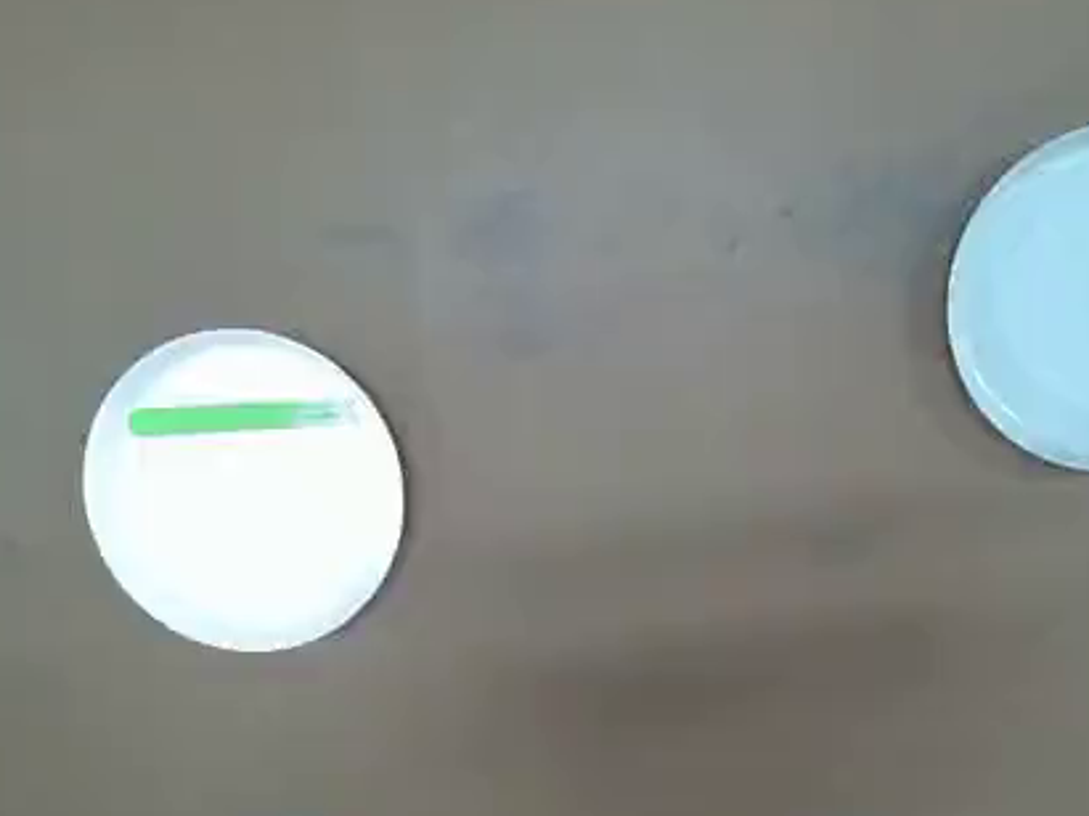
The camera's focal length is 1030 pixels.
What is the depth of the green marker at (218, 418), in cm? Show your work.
Physical size: about 12.5 cm
Opposite edges: (128, 424), (342, 410)
Apparent size = sqrt((342 - 128)^2 + (424 - 410)^2) = 214 px
Depth = focal length * physical size / apparent size = 1030 * 12.5 / 214 = 60.2 cm
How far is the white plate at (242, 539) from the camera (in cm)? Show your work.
Physical size: about 18.4 cm
Opposite edges: (245, 329), (245, 650)
Apparent size = 650 - 329 = 321 px
Depth = focal length * physical size / apparent size = 1030 * 18.4 / 321 = 59.0 cm
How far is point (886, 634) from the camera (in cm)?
59.7
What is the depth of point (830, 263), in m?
0.565
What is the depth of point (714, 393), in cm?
57.8
